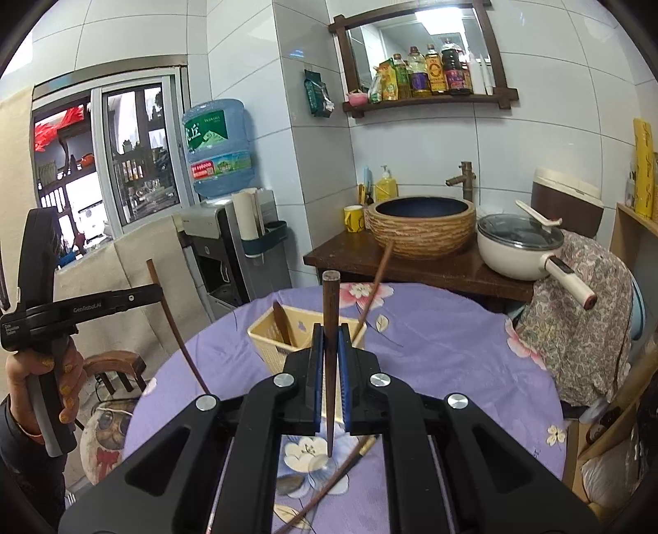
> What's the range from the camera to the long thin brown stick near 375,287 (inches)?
The depth is 11.2 in.
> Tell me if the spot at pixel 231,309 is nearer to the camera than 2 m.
yes
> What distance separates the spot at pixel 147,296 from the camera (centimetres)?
Its depth is about 19.4 cm.
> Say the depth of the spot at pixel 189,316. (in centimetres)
About 108.6 cm from the camera.
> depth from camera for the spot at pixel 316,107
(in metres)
Close to 0.842 m.
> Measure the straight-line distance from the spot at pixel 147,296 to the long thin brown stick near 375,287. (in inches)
Looks like 9.6 in.
